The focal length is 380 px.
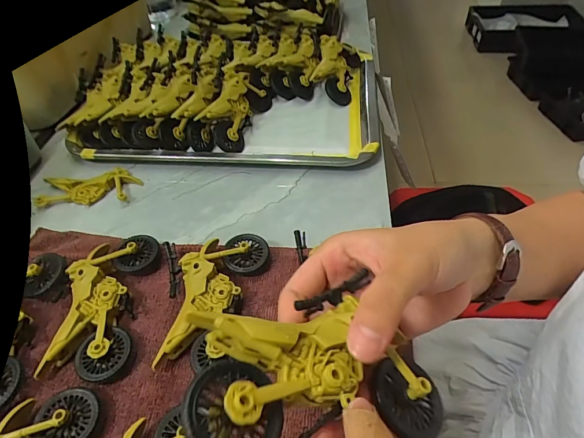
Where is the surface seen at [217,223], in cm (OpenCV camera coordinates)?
(-6.9, 0.5, 35.6)

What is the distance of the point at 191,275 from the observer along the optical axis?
0.288 m

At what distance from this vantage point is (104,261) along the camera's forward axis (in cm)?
30.0

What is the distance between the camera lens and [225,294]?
0.912ft

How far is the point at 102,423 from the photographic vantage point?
236 mm

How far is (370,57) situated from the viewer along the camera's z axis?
534 millimetres

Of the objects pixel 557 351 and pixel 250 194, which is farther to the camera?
pixel 250 194

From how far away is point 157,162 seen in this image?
415 millimetres

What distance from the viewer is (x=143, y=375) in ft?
0.841

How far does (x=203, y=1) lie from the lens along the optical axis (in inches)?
21.49

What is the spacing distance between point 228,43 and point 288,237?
29.6 centimetres

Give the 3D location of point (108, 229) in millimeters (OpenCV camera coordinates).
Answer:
(-171, 10, 356)

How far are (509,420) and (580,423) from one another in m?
0.076

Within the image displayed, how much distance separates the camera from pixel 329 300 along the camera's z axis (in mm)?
198

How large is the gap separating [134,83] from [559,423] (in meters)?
0.487

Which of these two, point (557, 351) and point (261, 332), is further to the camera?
point (557, 351)

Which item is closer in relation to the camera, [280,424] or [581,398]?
[280,424]

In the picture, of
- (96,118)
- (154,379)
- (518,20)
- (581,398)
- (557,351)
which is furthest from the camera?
(518,20)

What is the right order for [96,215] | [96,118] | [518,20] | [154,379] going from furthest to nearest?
[518,20] → [96,118] → [96,215] → [154,379]

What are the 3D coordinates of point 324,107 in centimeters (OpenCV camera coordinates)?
(4.0, -13.9, 47.7)

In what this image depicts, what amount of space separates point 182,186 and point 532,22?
2675 millimetres

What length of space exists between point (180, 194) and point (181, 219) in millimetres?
36

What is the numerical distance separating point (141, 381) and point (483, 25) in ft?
9.053
